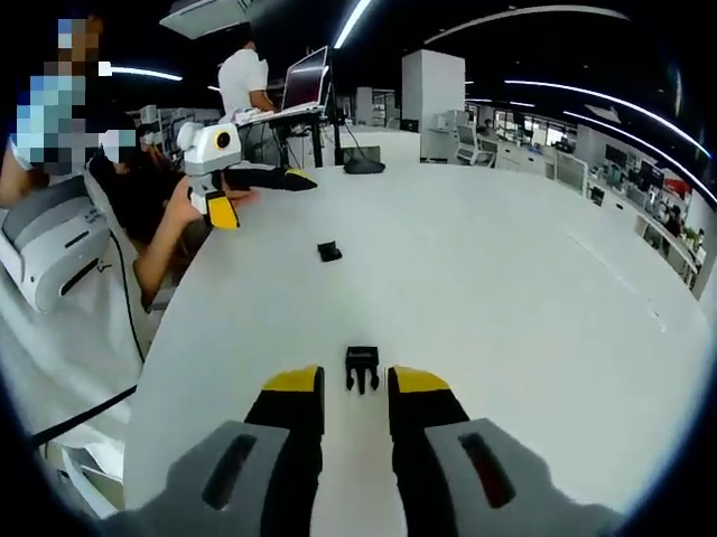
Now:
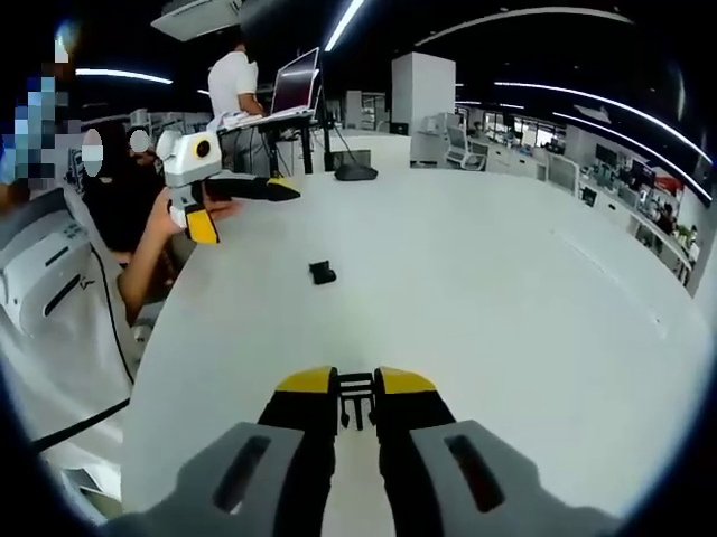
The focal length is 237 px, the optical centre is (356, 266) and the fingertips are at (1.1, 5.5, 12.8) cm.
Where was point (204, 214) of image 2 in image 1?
[225, 200]
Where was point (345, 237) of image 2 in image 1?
[354, 225]
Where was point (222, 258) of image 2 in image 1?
[238, 244]
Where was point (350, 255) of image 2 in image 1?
[357, 239]
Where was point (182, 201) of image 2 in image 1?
[202, 189]
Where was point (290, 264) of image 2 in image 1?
[303, 246]
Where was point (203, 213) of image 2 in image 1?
[223, 199]
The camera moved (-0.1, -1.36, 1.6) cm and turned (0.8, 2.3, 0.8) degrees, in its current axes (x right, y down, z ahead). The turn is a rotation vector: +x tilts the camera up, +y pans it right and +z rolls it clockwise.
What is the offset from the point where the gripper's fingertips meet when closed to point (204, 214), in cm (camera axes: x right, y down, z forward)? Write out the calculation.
Same point in image 1: (225, 200)
Lens distortion: too large to triangulate
Depth by eye ≈ 20.6 cm
Right of the camera ≈ -15.9 cm
Down from the camera ≈ -5.5 cm
Offset = (right, down, depth) − fingertips = (-15.9, -5.5, 20.6) − (1.1, 5.5, 12.8) = (-17.0, -11.0, 7.8) cm
If I closed now, would that point be between the fingertips? no
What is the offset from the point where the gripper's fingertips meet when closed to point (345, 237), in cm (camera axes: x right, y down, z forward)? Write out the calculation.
Same point in image 1: (354, 225)
Lens distortion: small
With the camera's turn undone = (354, 225) rotated by (-0.8, -2.3, -0.8) degrees = (344, 228)
Disparity in y = 228 − 237 = -9 px, too small to triangulate
Depth by eye ≈ 28.5 cm
Right of the camera = (x − centre x) × depth / focal length = (345 − 356) × 28.5 / 237 = -1.3 cm
Down from the camera = (y − centre y) × depth / focal length = (237 − 266) × 28.5 / 237 = -3.5 cm
Offset = (right, down, depth) − fingertips = (-1.3, -3.5, 28.5) − (1.1, 5.5, 12.8) = (-2.4, -9.0, 15.7) cm
If I closed now, would that point be between the fingertips? no
